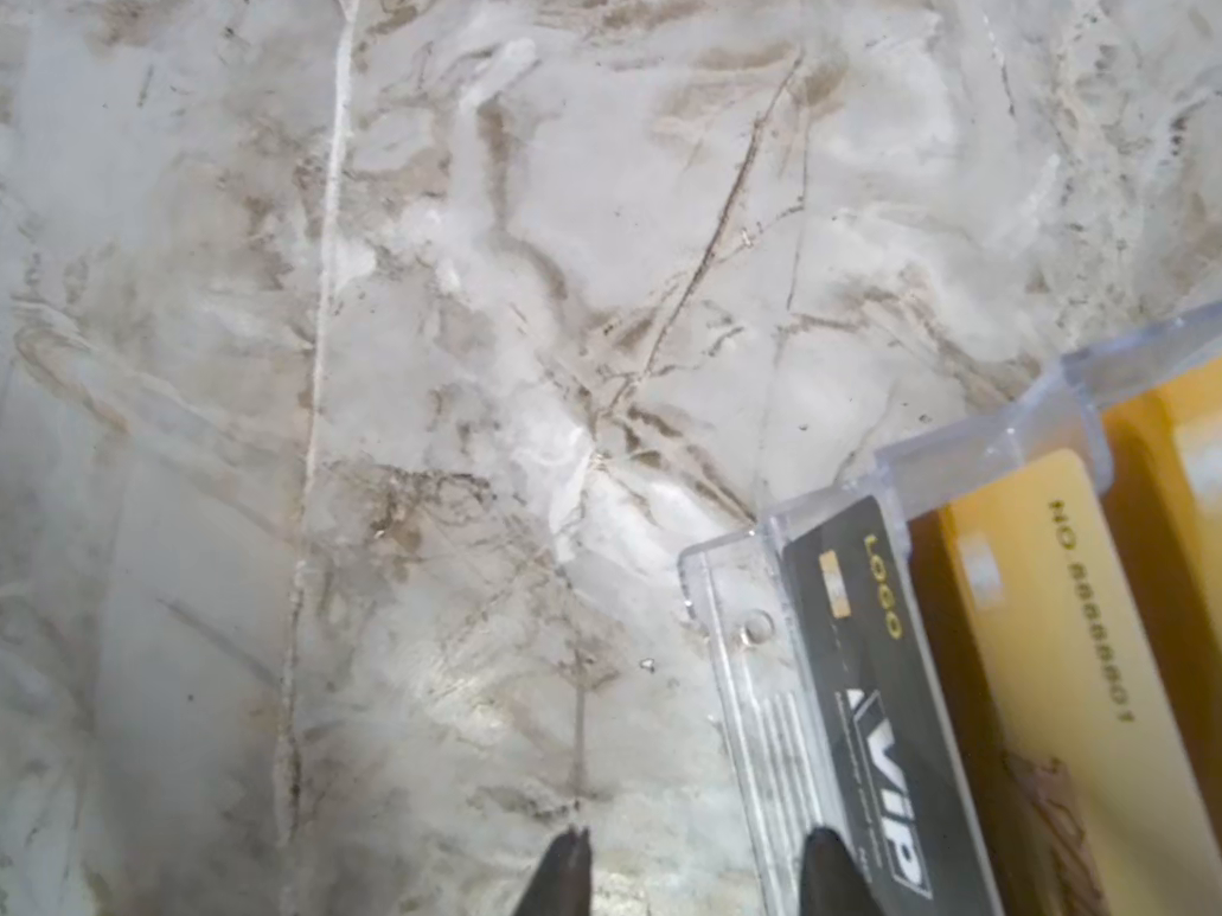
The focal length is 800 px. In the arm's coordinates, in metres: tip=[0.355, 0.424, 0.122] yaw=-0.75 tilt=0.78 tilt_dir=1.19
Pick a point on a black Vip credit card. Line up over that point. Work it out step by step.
Black Vip credit card: at (904, 799)
Going straight down, the gripper lands at: (831, 758)
Offset right in the picture ≈ 0.021 m
Offset up in the picture ≈ 0.002 m
Picture right, in the arm's axes = (cos(yaw), sin(yaw)) = (cos(-0.75), sin(-0.75)) = (0.732, -0.682)
Picture up, in the arm's axes = (-sin(yaw), cos(yaw)) = (0.682, 0.732)
Move = offset right · picture right + offset up · picture up = 0.021 · (0.732, -0.682) + 0.002 · (0.682, 0.732) = (0.017, -0.013) m
Goal = tip + move = (0.355, 0.424) + (0.017, -0.013) = (0.372, 0.411) m
Length of the move = √(0.017² + (-0.013)²) = 0.021 m
Lined up before moving (within 0.02 m)? 0.021 ≥ 0.02, so no
